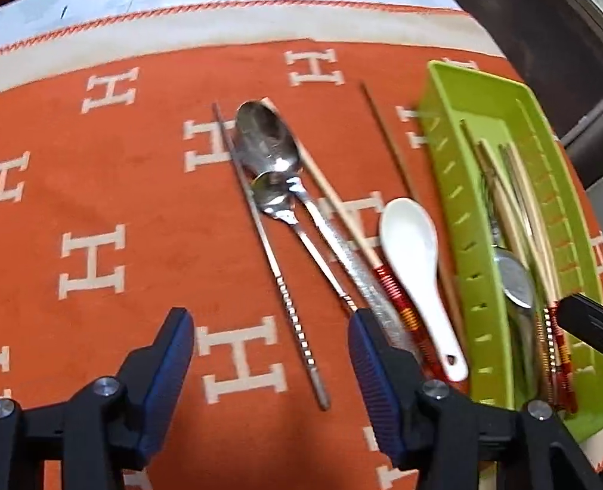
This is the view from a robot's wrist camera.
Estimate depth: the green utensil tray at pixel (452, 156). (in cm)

Approximately 23.8 centimeters.

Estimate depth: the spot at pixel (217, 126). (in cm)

Approximately 24.9 centimeters.

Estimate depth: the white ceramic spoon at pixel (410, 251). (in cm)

Approximately 22.9 centimeters.

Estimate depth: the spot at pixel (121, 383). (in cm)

Approximately 7.6 centimeters.

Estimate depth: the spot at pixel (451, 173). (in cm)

Approximately 24.3 centimeters.

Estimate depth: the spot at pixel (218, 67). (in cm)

Approximately 27.1 centimeters.

